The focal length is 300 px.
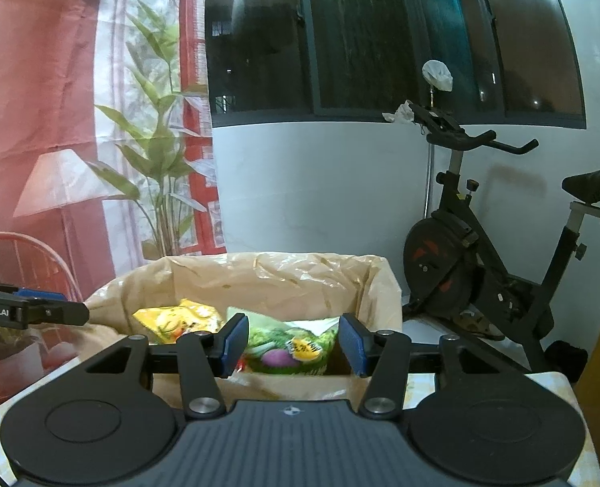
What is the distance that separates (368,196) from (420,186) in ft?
1.152

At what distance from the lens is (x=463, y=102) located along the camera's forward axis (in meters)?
1.344

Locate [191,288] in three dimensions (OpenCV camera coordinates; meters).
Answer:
(-0.146, 0.061, 0.383)

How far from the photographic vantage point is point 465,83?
1307 millimetres

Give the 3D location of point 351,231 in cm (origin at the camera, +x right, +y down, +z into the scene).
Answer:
(24.7, -5.9, 141.8)

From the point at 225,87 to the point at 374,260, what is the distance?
4.006ft

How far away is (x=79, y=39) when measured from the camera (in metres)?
0.413

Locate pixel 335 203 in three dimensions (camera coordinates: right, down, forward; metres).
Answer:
(0.163, -0.184, 1.355)

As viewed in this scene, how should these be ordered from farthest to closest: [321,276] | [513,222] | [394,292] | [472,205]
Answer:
[472,205] → [513,222] → [321,276] → [394,292]

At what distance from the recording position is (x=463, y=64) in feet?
4.238

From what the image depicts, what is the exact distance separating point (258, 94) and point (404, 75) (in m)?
0.886

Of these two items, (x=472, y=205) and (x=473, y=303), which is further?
(x=472, y=205)

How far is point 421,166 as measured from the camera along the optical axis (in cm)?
149.3

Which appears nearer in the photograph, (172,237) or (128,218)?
(128,218)

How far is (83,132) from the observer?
49.0 cm

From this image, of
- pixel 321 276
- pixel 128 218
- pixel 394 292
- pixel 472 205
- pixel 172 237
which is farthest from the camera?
pixel 472 205

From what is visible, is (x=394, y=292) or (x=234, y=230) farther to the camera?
(x=234, y=230)

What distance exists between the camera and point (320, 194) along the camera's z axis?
4.319ft

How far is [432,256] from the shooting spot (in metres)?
1.262

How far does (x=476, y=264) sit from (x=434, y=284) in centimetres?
23.9

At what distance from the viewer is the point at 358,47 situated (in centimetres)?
138.5

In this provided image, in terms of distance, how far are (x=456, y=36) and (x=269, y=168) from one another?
1398 millimetres

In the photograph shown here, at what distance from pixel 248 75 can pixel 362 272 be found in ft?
4.130
